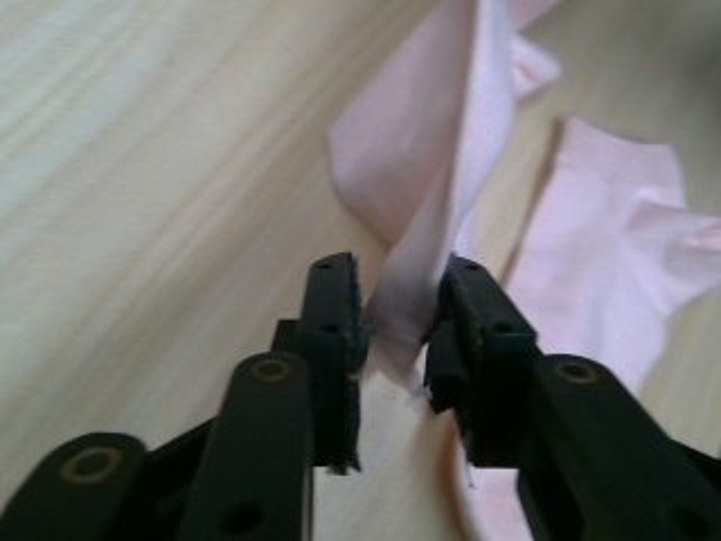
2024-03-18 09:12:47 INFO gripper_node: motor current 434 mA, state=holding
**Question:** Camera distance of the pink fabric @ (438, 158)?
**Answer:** 11.4 cm

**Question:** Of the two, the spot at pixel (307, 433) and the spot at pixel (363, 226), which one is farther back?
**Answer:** The spot at pixel (363, 226)

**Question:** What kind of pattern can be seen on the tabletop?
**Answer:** It has a streaky wood-grain pattern.

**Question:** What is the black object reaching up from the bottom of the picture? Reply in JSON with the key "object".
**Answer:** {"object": "robot gripper"}

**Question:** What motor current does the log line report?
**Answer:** 434 mA

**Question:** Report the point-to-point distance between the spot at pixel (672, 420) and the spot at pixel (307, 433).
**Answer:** 20.4 cm

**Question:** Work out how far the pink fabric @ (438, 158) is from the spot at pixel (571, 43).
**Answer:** 13.5 cm

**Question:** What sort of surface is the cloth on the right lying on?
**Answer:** It is lying on a light-coloured surface that looks like wood.

